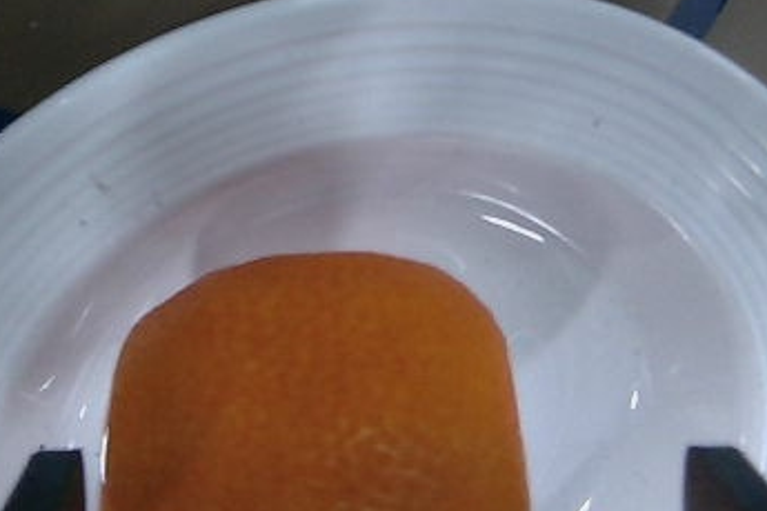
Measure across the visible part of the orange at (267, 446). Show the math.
Actual size ≈ 6.6 cm
Endpoints: (107, 446), (521, 446)
Apparent size = 521 - 107 = 414 px
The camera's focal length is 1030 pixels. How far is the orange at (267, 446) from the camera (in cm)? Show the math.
Depth = focal length × actual size / apparent size = 1030 × 6.6 / 414 = 16.4 cm
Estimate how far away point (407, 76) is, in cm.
17.8
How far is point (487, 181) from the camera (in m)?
0.20
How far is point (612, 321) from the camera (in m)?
0.23
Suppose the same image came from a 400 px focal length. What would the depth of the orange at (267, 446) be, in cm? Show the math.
Depth = focal length × actual size / apparent size = 400 × 6.6 / 414 = 6.4 cm
